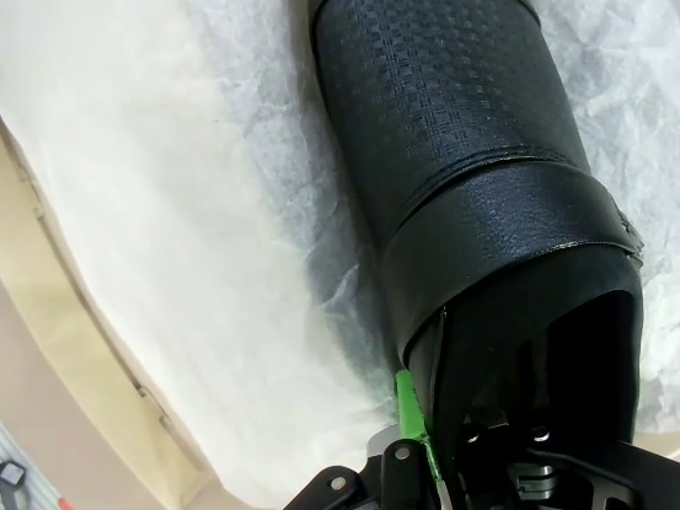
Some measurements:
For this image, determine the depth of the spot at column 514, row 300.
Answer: Looks like 8.3 cm.
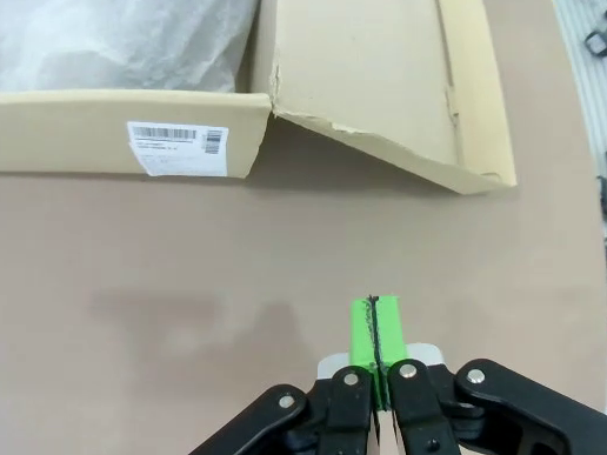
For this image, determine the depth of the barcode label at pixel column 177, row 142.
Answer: Looks like 20.9 cm.
